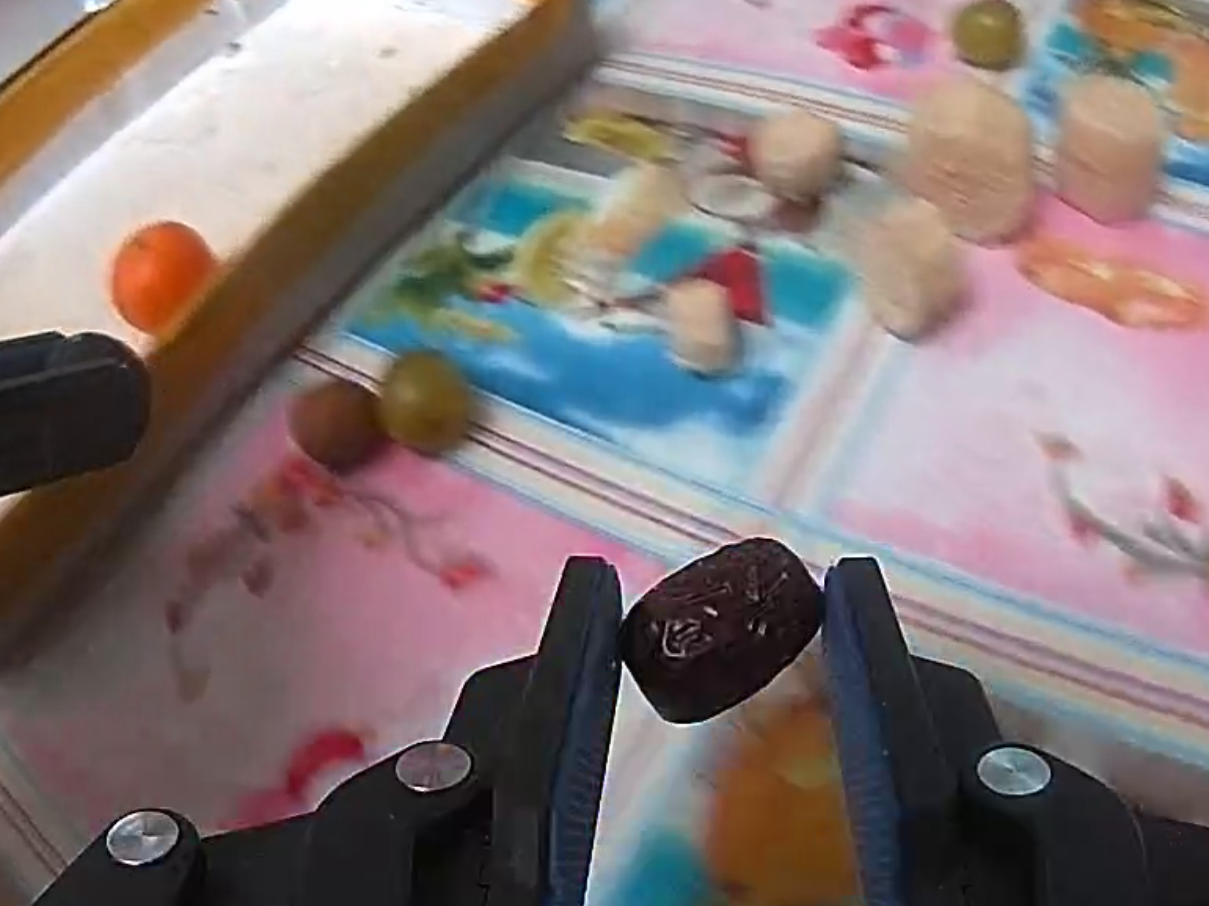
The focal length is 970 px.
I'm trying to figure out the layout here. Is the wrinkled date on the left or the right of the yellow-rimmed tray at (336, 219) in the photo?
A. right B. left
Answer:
A
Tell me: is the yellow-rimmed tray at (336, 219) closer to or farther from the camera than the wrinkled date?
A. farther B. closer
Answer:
A
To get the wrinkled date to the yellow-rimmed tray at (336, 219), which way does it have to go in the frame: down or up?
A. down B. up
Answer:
B
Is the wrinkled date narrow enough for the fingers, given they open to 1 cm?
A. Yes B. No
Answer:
B
